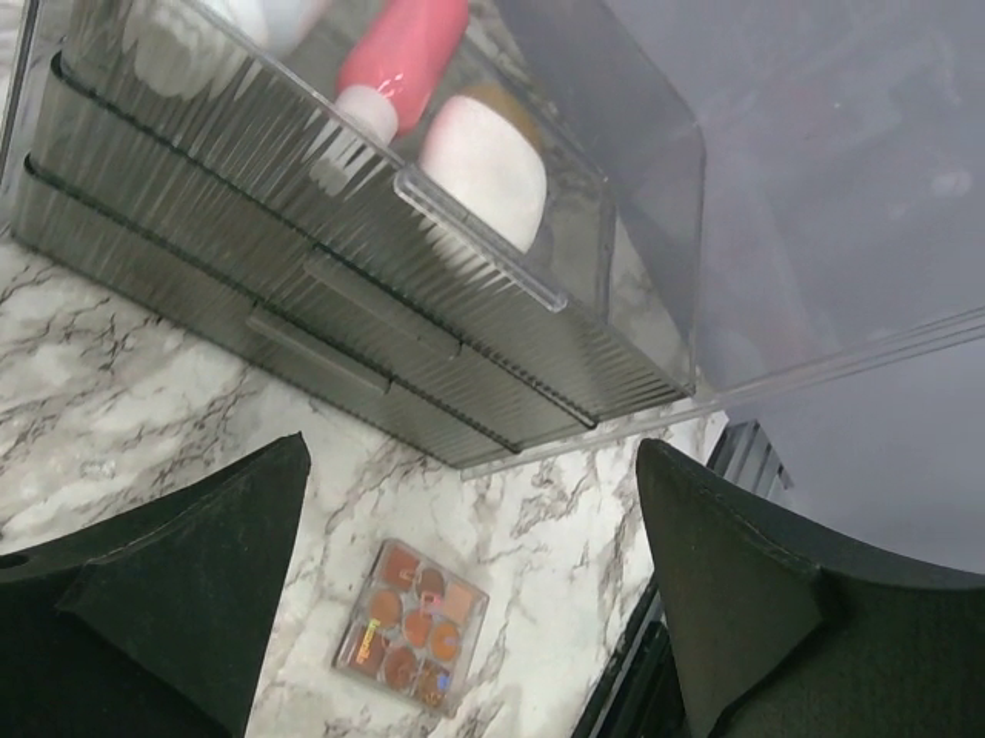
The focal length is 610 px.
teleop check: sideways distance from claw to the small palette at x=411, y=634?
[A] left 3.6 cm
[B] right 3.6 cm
A

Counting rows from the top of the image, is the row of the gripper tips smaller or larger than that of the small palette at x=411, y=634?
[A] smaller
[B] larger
A

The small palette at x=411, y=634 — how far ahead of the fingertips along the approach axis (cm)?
1.2 cm

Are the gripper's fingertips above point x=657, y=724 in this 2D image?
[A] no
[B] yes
B

